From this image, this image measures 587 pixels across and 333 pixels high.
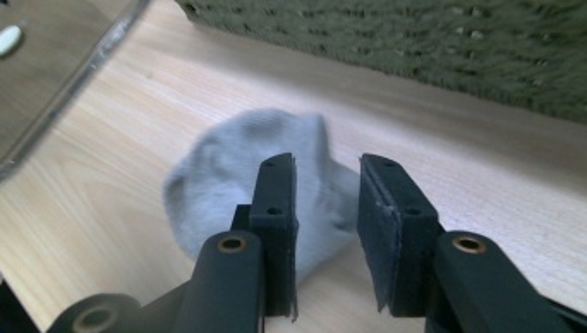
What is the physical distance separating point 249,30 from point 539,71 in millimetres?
152

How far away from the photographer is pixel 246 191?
13.0cm

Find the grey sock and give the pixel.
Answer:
(249, 181)

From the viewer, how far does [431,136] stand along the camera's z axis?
15.9 cm

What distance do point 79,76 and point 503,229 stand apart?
0.290 meters

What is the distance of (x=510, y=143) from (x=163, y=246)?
16.4 centimetres

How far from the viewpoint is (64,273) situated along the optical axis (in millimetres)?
205

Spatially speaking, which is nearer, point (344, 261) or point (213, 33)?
point (344, 261)

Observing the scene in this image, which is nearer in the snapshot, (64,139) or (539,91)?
(539,91)

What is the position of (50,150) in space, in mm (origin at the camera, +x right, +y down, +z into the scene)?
(-169, -11, 257)

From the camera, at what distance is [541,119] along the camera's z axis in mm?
144

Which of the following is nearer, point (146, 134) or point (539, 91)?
point (539, 91)

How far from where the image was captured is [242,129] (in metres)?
0.131

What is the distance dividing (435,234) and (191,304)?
46mm

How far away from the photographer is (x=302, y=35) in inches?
7.59

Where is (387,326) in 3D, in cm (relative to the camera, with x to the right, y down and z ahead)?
(3.4, 5.8, 13.5)

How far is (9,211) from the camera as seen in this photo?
0.804ft

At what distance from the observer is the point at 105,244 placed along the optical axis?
0.203m
